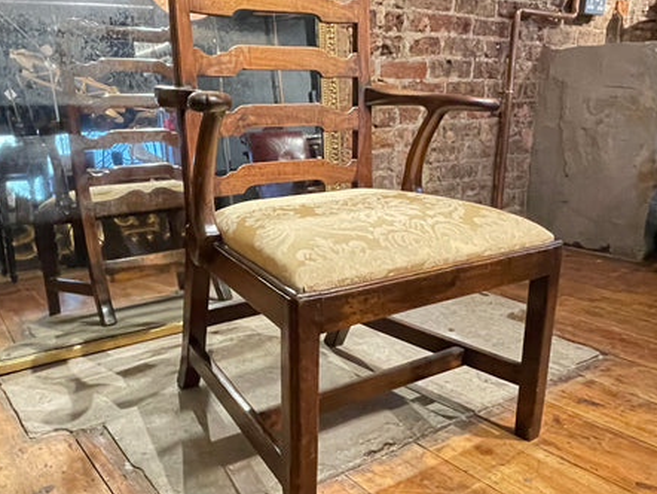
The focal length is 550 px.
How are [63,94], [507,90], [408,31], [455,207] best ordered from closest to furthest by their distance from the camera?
[455,207], [63,94], [408,31], [507,90]

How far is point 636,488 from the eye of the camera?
42.1 inches

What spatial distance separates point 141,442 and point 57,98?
908 mm

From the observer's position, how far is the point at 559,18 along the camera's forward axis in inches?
107

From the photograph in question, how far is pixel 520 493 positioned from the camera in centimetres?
104

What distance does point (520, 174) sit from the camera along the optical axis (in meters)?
2.87

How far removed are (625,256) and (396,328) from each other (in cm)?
169

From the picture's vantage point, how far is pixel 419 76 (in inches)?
86.7

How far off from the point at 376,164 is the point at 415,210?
1.15 metres

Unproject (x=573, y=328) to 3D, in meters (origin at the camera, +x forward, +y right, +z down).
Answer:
(1.81, 0.76, 0.25)

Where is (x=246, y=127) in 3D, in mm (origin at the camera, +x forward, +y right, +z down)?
(1226, -186, -269)

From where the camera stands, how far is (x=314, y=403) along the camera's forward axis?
841 millimetres

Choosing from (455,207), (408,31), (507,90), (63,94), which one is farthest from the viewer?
(507,90)

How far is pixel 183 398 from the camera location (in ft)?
4.29

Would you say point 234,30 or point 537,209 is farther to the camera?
point 537,209

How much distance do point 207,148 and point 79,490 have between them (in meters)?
0.67

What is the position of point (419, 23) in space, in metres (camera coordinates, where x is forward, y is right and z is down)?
(2.15, 0.35, -0.86)

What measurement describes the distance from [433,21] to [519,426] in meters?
1.60

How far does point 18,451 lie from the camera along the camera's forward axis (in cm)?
109

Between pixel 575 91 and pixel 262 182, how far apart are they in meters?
2.00

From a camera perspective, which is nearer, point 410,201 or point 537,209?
point 410,201

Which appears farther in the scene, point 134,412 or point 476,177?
point 476,177

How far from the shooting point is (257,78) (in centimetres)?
168
